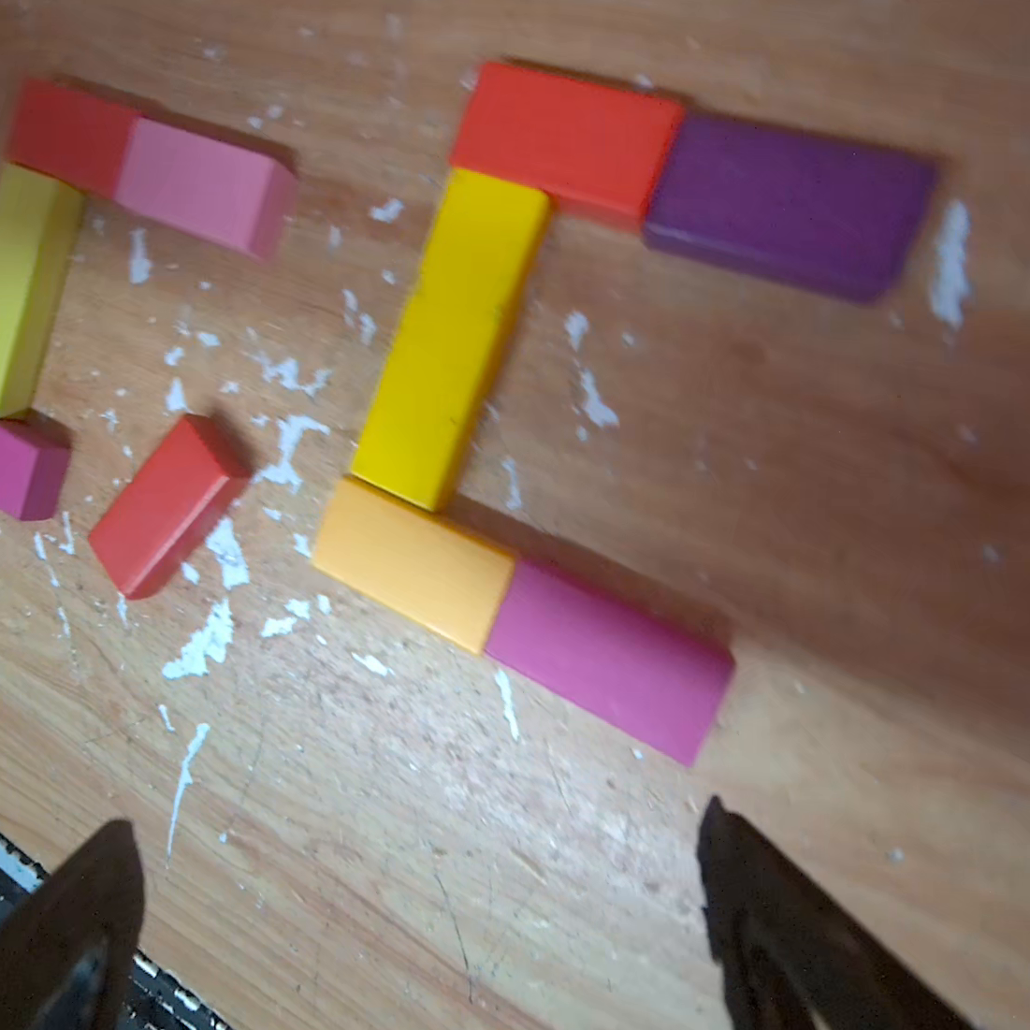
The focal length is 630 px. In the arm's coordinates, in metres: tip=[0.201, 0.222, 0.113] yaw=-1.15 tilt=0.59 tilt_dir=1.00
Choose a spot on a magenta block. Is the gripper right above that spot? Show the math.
Magenta block: at (200, 184)
Where the gripper would land: (539, 681)
Gap right in the image ≈ -0.112 m
Gap up in the image ≈ 0.150 m
Image right, in the arm's axes = (cos(yaw), sin(yaw)) = (cos(-1.15), sin(-1.15)) = (0.408, -0.913)
Image up, in the arm's axes = (-sin(yaw), cos(yaw)) = (0.913, 0.408)
Move = gap right · image right + gap up · image up = -0.112 · (0.408, -0.913) + 0.150 · (0.913, 0.408) = (0.091, 0.163) m
New position = tip + move = (0.201, 0.222) + (0.091, 0.163) = (0.292, 0.385) m
Distance to move = √(0.091² + 0.163²) = 0.187 m
Lined up (within 0.02 m)? 0.187 ≥ 0.02, so no
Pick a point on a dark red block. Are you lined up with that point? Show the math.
Dark red block: at (163, 515)
Where the gripper would land: (539, 681)
Gap right in the image ≈ -0.129 m
Gap up in the image ≈ 0.046 m
Image right, in the arm's axes = (cos(yaw), sin(yaw)) = (cos(-1.15), sin(-1.15)) = (0.408, -0.913)
Image up, in the arm's axes = (-sin(yaw), cos(yaw)) = (0.913, 0.408)
Move = gap right · image right + gap up · image up = -0.129 · (0.408, -0.913) + 0.046 · (0.913, 0.408) = (-0.011, 0.137) m
New position = tip + move = (0.201, 0.222) + (-0.011, 0.137) = (0.190, 0.359) m
Distance to move = √((-0.011)² + 0.137²) = 0.137 m
Lined up (within 0.02 m)? 0.137 ≥ 0.02, so no
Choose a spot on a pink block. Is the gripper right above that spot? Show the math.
Pink block: at (631, 667)
Where the gripper would land: (539, 681)
Gap right in the image ≈ 0.026 m
Gap up in the image ≈ 0.010 m
Image right, in the arm's axes = (cos(yaw), sin(yaw)) = (cos(-1.15), sin(-1.15)) = (0.408, -0.913)
Image up, in the arm's axes = (-sin(yaw), cos(yaw)) = (0.913, 0.408)
Move = gap right · image right + gap up · image up = 0.026 · (0.408, -0.913) + 0.010 · (0.913, 0.408) = (0.020, -0.020) m
New position = tip + move = (0.201, 0.222) + (0.020, -0.020) = (0.221, 0.202) m
Distance to move = √(0.020² + (-0.020)²) = 0.028 m
Lined up (within 0.02 m)? 0.028 ≥ 0.02, so no
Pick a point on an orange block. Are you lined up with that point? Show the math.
Orange block: at (556, 134)
Where the gripper would land: (539, 681)
Gap right in the image ≈ 0.007 m
Gap up in the image ≈ 0.145 m
Image right, in the arm's axes = (cos(yaw), sin(yaw)) = (cos(-1.15), sin(-1.15)) = (0.408, -0.913)
Image up, in the arm's axes = (-sin(yaw), cos(yaw)) = (0.913, 0.408)
Move = gap right · image right + gap up · image up = 0.007 · (0.408, -0.913) + 0.145 · (0.913, 0.408) = (0.135, 0.053) m
New position = tip + move = (0.201, 0.222) + (0.135, 0.053) = (0.336, 0.275) m
Distance to move = √(0.135² + 0.053²) = 0.145 m
Lined up (within 0.02 m)? 0.145 ≥ 0.02, so no
